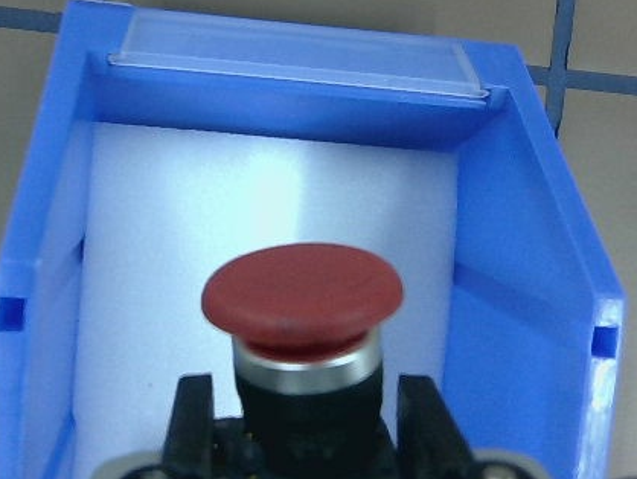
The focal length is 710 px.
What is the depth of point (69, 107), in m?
0.255
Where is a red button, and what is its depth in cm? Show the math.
Pixel: (299, 301)
Edges: (203, 302), (401, 302)
Size in the image = 401 - 203 = 198 px
Real size ≈ 4.0 cm
Depth = focal length · real size / size in the image = 710 · 4.0 / 198 = 14.3 cm
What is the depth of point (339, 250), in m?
0.159
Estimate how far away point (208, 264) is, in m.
0.326
